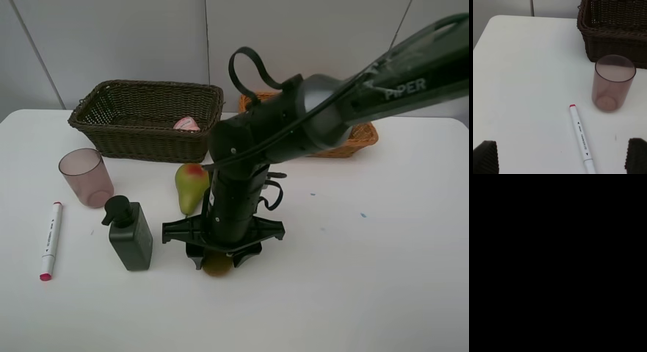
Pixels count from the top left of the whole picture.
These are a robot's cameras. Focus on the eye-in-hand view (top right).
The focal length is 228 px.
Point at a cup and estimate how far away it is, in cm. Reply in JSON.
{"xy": [613, 83], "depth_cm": 34.3}
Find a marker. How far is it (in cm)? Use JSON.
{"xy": [583, 140], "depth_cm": 35.9}
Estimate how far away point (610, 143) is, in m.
0.367
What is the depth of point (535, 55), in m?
0.510
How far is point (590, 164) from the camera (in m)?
0.333
